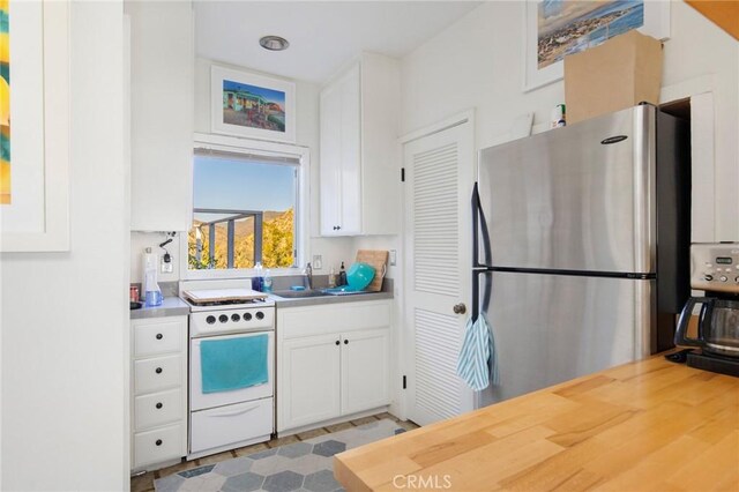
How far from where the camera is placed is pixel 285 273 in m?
3.43

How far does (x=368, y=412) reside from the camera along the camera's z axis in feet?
10.1

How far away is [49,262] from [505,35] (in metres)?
2.34

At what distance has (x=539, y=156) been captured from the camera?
1.48 metres

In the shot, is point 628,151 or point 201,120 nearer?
point 628,151

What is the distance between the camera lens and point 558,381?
1398 mm

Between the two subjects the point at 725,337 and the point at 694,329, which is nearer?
the point at 725,337

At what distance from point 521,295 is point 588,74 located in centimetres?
86

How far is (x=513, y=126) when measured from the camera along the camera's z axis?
7.04 feet

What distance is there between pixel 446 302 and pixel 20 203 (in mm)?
2148

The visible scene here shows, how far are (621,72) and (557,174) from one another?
43 centimetres

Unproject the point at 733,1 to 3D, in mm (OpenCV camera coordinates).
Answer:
(659, -442, 737)

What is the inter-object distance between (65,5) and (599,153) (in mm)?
1650

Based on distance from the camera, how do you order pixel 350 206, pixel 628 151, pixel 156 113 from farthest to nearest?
pixel 350 206 → pixel 156 113 → pixel 628 151

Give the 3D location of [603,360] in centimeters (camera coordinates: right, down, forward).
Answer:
(73, 36, 127)

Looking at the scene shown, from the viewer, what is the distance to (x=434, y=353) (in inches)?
108

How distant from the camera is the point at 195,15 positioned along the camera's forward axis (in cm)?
252

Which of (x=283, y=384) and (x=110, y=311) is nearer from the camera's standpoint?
(x=110, y=311)

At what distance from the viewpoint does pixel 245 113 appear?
325 cm

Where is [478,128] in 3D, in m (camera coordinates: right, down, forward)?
(0.65, -0.70, 2.42)

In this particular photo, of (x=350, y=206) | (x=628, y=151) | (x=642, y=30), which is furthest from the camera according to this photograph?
(x=350, y=206)

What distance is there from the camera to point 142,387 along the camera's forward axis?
7.50 ft

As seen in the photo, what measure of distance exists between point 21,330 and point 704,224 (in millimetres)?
2112
